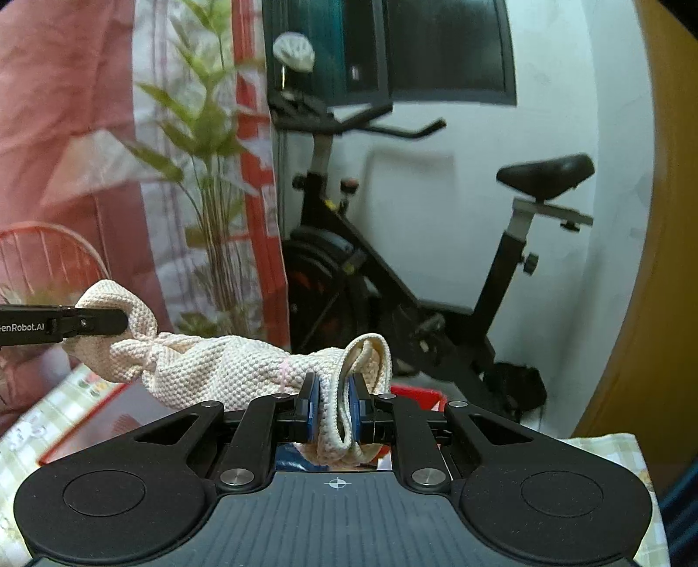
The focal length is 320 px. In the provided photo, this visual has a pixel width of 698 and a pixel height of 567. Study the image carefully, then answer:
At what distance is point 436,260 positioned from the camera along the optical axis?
1110 millimetres

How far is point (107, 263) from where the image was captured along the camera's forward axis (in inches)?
21.64

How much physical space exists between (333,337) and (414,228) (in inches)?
18.84

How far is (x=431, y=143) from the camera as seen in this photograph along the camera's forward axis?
96.0cm

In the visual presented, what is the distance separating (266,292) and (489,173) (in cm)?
79.6

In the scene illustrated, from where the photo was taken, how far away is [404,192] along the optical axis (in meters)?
1.08

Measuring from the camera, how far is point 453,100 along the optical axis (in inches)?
34.51

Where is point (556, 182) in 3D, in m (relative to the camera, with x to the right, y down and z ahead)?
(0.451, -0.247, 0.509)

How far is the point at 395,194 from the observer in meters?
1.10

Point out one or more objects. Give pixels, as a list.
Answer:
- cloth [218,371]
- red box [419,395]

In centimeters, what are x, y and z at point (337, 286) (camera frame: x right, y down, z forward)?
(1.0, -5.5, 101.2)

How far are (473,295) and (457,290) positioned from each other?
0.201ft

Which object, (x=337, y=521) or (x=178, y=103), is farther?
(x=178, y=103)

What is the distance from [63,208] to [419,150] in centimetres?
103.6

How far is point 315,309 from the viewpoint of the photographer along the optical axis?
110.9cm

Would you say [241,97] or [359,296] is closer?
[241,97]

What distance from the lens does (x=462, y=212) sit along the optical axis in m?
0.99

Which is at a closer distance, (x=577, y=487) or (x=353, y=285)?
(x=577, y=487)
